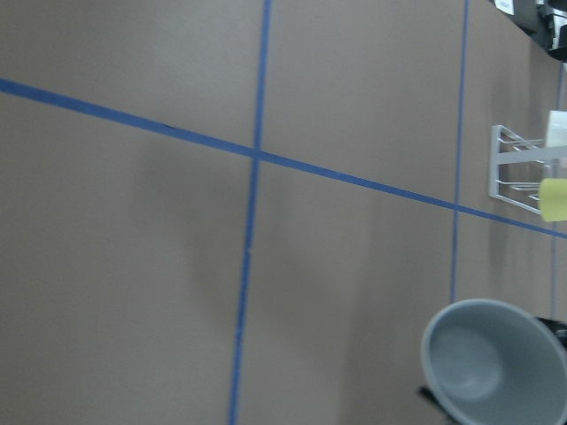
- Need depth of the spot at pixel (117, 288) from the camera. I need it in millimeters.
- 355 mm.
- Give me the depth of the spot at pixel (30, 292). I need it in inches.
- 12.4 in.
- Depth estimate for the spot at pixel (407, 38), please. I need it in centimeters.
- 60.7 cm.
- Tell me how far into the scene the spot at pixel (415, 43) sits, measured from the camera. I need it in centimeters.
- 61.7 cm.
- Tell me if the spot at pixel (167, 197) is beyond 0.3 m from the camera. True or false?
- True.
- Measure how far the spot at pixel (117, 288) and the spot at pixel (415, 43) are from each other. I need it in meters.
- 0.535 m.
